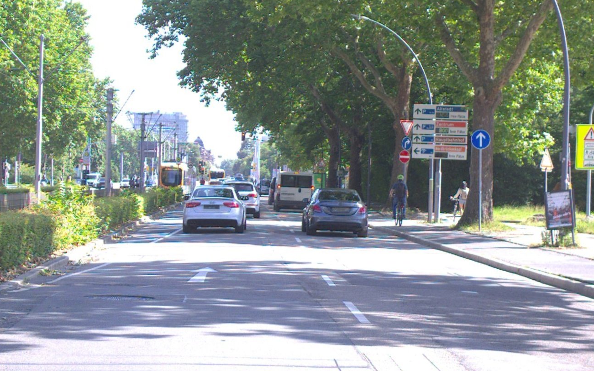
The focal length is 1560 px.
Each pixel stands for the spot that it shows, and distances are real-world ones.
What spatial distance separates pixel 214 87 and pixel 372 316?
62.0m

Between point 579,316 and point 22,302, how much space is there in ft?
22.1

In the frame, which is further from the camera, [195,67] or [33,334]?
[195,67]

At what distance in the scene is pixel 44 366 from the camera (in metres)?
12.0

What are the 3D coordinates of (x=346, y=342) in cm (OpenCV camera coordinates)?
(45, 142, 1417)

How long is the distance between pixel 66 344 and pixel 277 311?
3970 millimetres

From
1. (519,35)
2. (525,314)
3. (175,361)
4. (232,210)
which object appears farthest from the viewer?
(519,35)

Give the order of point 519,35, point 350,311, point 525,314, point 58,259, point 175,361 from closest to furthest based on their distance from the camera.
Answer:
1. point 175,361
2. point 350,311
3. point 525,314
4. point 58,259
5. point 519,35

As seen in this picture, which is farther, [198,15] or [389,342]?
[198,15]

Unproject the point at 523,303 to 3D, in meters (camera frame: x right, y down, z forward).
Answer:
(2.96, 1.52, 20.48)

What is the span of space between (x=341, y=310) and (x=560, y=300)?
5316 millimetres

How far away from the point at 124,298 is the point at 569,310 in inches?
225

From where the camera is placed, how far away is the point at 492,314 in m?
18.5

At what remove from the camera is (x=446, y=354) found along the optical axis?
535 inches

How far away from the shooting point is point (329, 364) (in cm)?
1256

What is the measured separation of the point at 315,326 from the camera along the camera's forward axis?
15.7 metres

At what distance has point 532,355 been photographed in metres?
13.9

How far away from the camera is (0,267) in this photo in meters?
21.3

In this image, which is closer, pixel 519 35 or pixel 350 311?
pixel 350 311

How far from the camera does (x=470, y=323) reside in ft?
55.9

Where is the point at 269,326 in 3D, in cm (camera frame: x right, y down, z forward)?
(-27, 138, 1534)

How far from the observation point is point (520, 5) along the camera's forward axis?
179 feet

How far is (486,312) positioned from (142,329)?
516 cm
